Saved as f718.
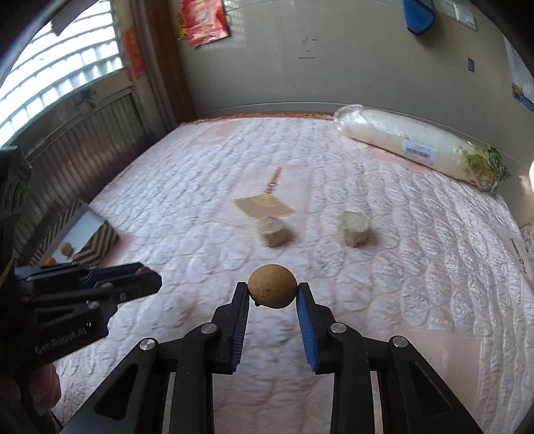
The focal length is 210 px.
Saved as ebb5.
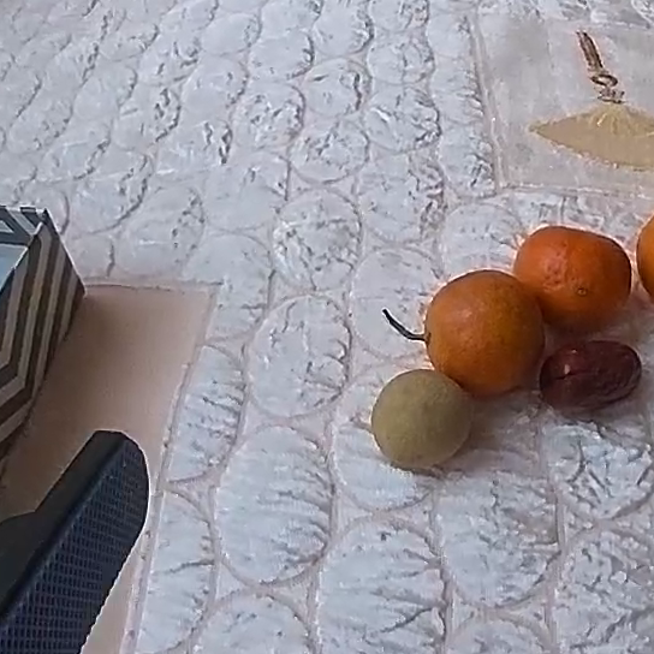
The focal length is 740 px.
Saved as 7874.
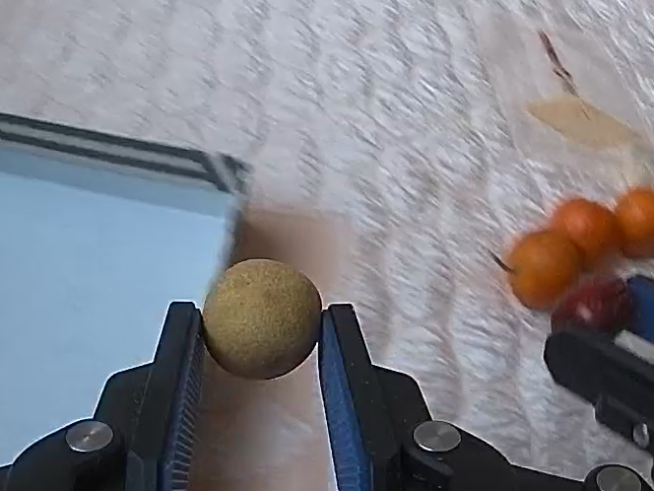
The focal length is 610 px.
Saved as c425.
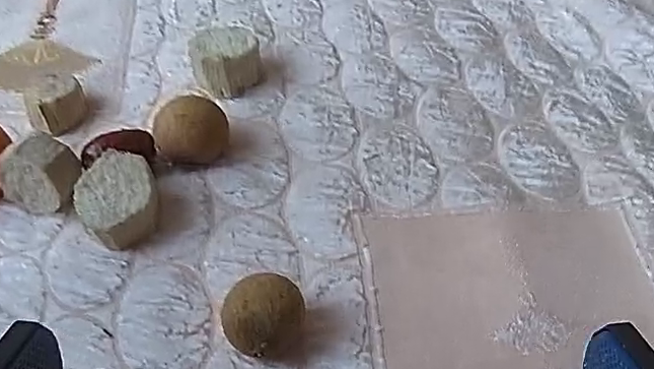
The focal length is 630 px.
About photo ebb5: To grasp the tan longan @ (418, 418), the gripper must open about 0.025 m.
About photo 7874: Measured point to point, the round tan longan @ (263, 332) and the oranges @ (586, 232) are 0.182 m apart.
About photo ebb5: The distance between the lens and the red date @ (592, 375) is 0.186 m.
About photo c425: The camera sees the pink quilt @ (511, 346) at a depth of 0.182 m.
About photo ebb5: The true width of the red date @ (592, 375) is 0.019 m.
